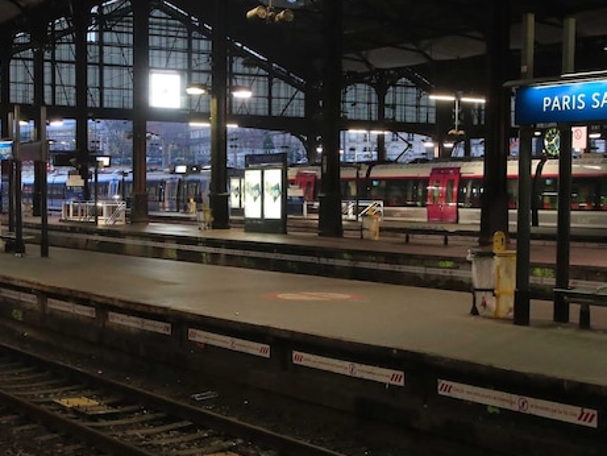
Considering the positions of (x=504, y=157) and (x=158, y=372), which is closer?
(x=158, y=372)

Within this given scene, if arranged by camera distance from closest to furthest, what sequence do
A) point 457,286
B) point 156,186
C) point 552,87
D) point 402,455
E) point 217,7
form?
point 402,455
point 552,87
point 457,286
point 217,7
point 156,186

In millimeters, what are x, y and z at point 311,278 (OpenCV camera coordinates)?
(135, 930, 15615)

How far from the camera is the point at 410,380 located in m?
7.89

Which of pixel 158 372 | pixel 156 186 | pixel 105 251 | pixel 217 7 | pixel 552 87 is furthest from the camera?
pixel 156 186

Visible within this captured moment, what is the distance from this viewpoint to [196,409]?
27.1 feet

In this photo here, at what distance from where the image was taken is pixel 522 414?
7.09 meters

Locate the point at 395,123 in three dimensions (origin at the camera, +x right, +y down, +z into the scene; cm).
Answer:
(572, -655, 5427)

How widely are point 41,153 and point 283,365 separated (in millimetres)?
11109

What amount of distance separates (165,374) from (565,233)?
5098mm

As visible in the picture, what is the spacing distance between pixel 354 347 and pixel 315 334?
2.02ft

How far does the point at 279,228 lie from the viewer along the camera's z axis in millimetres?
26860

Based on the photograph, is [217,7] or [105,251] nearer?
[105,251]

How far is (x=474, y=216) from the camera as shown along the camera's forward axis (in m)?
32.7

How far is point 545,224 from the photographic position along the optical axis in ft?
102

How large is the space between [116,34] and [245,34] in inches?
318

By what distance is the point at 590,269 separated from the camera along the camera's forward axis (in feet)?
51.6

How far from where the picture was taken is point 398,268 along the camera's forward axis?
1873 cm

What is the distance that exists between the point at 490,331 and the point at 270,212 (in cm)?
1798

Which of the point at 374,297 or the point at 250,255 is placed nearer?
the point at 374,297

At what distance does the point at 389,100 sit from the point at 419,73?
538cm

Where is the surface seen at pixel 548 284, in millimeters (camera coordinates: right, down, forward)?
(4113, 952, 14793)

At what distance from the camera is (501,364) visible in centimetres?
736
